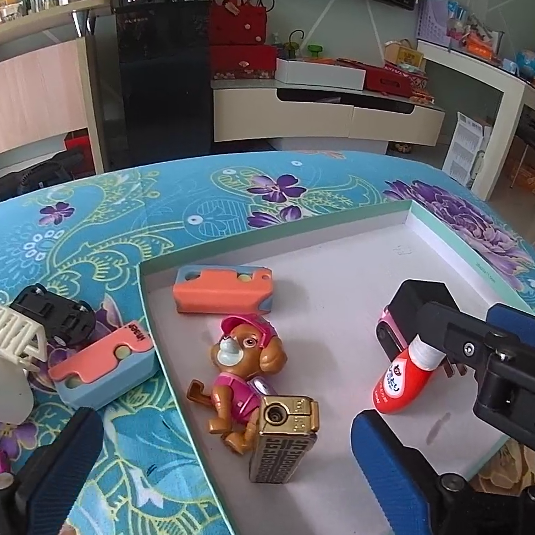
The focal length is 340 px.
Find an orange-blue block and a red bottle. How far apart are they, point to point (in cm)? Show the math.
Orange-blue block: pixel (221, 289), depth ≈ 23.1 cm
Red bottle: pixel (403, 382), depth ≈ 16.7 cm
Offset across the image ≈ 11.5 cm
Depth offset = 23.1 - 16.7 = 6.4 cm
Total distance = √(offset across the image² + depth offset²) = √(11.5² + 6.4²) = 13.2 cm
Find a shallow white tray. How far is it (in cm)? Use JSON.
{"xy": [335, 268], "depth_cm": 27.5}
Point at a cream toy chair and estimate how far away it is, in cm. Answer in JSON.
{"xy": [12, 338], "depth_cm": 18.2}
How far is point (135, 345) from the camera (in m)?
0.21
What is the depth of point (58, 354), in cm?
22.4
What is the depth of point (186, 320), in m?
0.24
